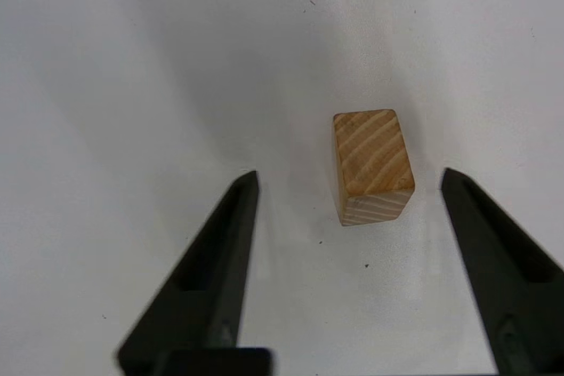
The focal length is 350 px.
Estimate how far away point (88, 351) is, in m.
0.165
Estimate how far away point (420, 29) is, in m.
0.130
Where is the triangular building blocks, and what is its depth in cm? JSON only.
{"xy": [372, 168], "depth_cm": 12.7}
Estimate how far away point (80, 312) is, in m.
0.156
